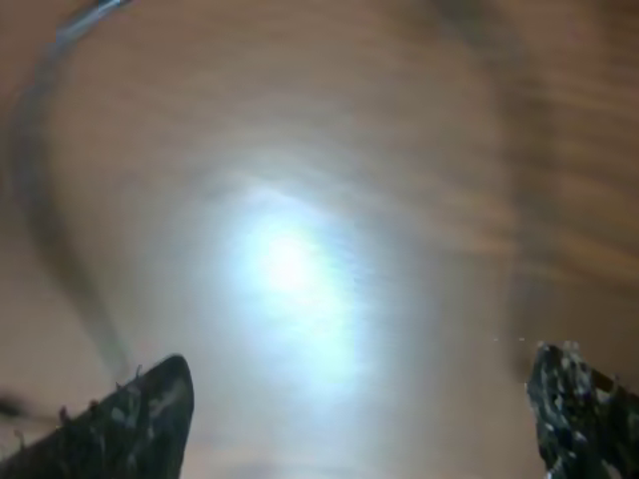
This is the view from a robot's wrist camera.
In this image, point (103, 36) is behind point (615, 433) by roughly 0.13 m.
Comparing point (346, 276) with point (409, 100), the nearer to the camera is point (409, 100).
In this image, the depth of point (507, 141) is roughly 0.18 m.
